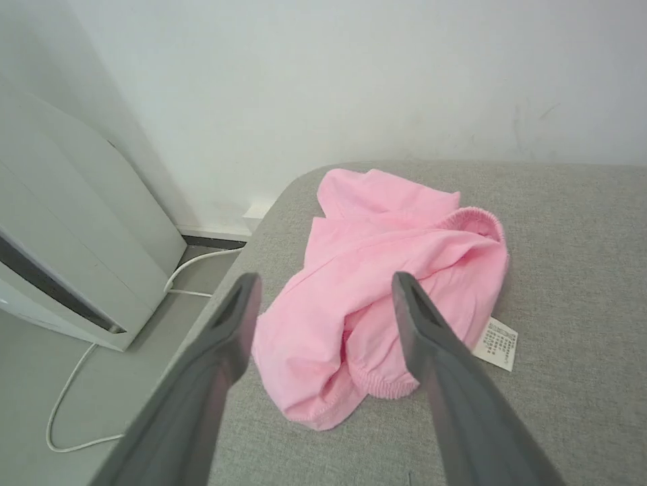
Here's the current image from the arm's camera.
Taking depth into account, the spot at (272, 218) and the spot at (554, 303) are 12.3 inches apart.
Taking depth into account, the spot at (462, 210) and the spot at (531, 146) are 13.5 inches apart.
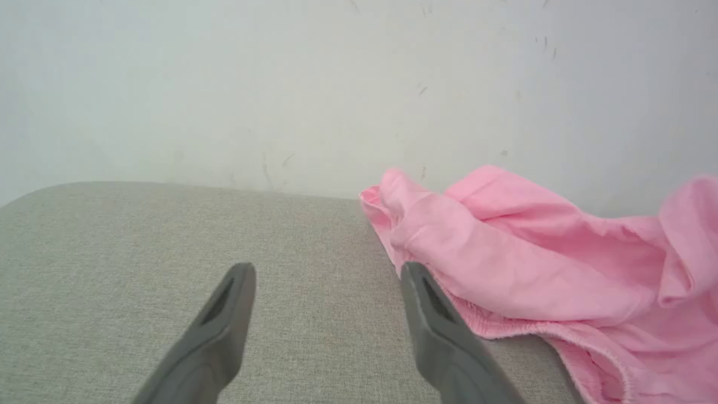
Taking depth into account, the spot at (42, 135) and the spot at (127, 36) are 9.3 inches apart.
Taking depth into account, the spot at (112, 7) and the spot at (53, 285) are 17.3 inches apart.
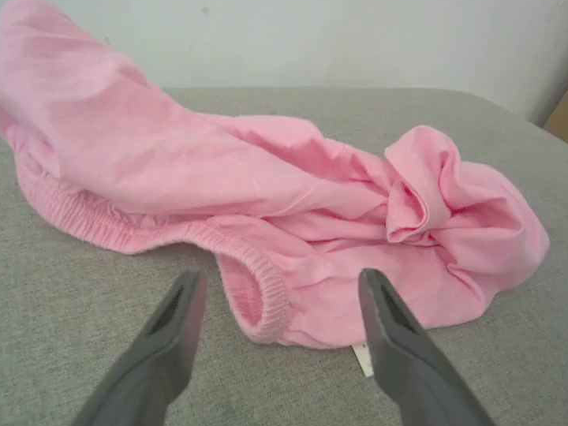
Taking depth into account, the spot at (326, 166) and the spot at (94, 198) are 5.2 inches apart.
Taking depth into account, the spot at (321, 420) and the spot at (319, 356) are 1.2 inches apart.
